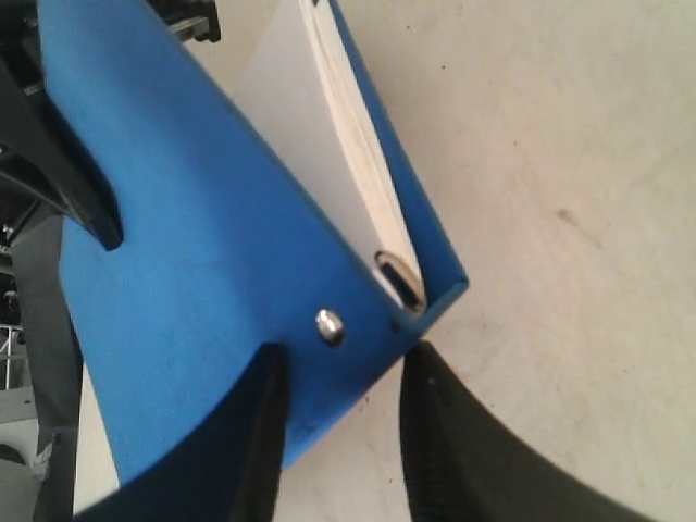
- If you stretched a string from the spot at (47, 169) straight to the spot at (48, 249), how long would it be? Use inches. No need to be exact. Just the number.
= 10
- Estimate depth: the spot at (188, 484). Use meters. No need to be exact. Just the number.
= 0.07
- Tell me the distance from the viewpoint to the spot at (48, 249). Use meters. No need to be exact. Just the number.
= 0.40
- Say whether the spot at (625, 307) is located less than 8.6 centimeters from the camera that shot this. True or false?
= False.
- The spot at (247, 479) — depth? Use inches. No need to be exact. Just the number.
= 3
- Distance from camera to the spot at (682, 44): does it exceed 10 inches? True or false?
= False.
